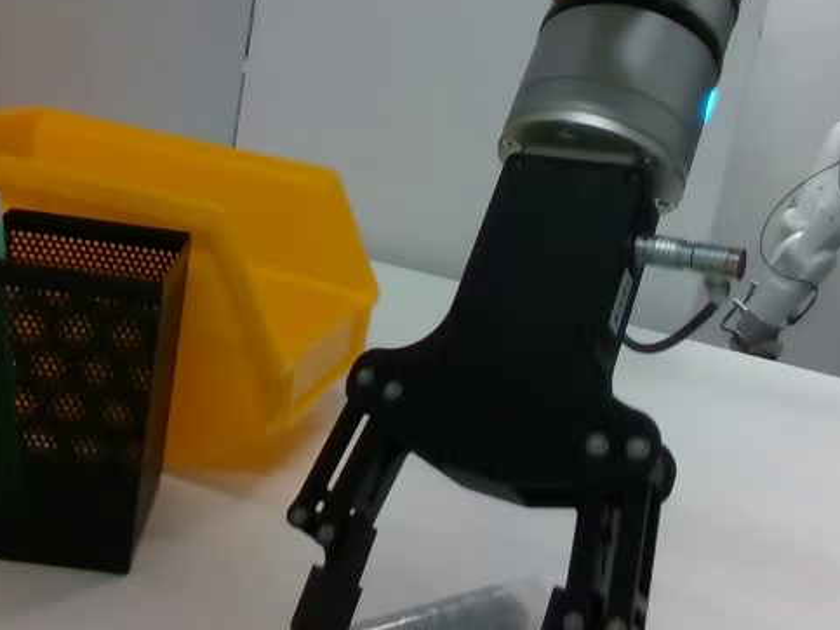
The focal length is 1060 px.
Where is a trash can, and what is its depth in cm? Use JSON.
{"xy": [197, 272], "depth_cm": 43.1}
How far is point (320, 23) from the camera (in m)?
0.881
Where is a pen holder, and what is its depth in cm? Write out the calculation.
Pixel: (56, 394)
Edges: (30, 563), (73, 218)
Size in pixels = √((73 - 30)² + (563 - 218)²) = 348 px
Real size ≈ 12.9 cm
Depth = focal length · real size / size in pixels = 1060 · 12.9 / 348 = 39.3 cm
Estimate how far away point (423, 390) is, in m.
0.269
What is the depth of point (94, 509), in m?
0.369
